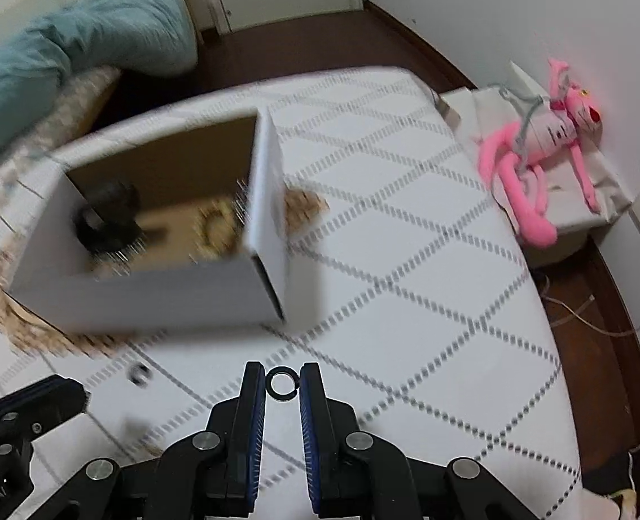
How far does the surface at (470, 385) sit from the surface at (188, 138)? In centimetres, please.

That's roughly 24.1 centimetres.

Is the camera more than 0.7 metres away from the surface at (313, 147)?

no

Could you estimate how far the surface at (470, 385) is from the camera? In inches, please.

6.7 inches or so.

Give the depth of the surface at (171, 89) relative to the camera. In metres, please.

Approximately 1.436 metres.

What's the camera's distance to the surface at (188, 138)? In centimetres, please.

That's 22.5 centimetres.

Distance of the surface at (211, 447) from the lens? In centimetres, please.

About 6.6 centimetres.

